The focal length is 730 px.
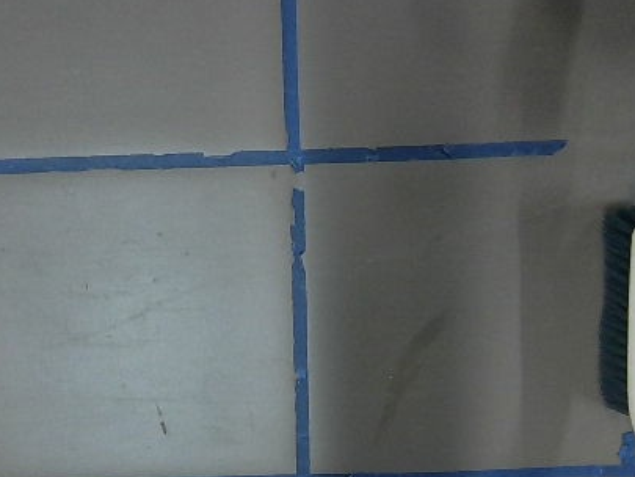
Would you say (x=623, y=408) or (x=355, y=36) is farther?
(x=623, y=408)

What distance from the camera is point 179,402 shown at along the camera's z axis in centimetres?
52.2

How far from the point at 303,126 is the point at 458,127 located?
106 millimetres

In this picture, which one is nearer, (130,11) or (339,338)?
(130,11)

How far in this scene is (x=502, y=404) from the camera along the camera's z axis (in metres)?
0.54

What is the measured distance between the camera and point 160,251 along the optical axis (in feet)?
1.66

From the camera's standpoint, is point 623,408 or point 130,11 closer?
point 130,11

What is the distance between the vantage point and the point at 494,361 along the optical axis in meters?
0.53

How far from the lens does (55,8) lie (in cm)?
48.2

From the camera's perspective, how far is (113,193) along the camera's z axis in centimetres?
50.0

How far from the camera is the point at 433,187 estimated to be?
512 mm

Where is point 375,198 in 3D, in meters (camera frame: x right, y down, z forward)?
(0.040, -0.027, 0.511)

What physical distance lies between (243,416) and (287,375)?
0.04 meters

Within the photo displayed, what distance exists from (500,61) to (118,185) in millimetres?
272

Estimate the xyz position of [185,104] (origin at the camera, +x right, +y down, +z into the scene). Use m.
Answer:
(-0.089, -0.091, 0.495)

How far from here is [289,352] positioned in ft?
1.71

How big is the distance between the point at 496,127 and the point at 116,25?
264 millimetres

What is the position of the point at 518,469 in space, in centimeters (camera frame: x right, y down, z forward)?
(14.9, 17.3, 54.3)

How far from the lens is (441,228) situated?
1.693ft

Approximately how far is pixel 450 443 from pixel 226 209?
0.782 feet

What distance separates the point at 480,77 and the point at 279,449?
0.979 ft
